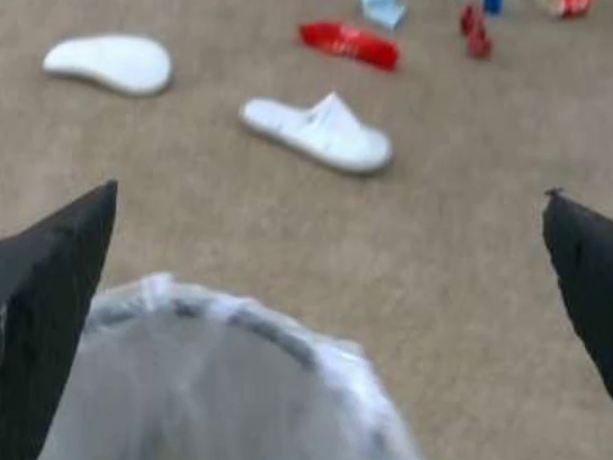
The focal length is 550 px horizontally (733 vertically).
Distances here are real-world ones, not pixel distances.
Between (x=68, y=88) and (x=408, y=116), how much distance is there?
0.613m

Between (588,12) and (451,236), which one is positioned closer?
(451,236)

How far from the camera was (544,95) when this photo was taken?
3.385ft

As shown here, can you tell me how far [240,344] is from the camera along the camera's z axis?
0.987ft

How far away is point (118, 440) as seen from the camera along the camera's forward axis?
0.329 m

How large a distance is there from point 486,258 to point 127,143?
0.559 m

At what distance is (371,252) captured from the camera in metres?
0.730

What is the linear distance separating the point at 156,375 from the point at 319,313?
35.5cm

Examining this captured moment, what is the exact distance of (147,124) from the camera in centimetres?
91.2

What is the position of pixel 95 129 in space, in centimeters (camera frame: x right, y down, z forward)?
(-35.0, -12.4, 89.6)

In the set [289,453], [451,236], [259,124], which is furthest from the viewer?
[259,124]

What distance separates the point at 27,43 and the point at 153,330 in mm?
985

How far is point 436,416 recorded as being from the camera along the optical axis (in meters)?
0.574

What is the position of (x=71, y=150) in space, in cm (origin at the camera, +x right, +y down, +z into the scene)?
(-37.4, -9.5, 86.0)

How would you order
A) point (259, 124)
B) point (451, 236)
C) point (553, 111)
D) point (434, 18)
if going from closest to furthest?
point (451, 236)
point (259, 124)
point (553, 111)
point (434, 18)

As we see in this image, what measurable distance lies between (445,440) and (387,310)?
14.5 cm

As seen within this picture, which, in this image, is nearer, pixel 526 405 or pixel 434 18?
pixel 526 405

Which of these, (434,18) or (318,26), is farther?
(434,18)

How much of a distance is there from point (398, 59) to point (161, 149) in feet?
1.648

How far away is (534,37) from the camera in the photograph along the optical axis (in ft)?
3.932

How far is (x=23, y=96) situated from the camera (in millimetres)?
959

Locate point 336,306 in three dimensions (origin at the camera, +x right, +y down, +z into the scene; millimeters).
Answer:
(36, 69, 667)

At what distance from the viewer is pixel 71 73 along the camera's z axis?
1.015 m
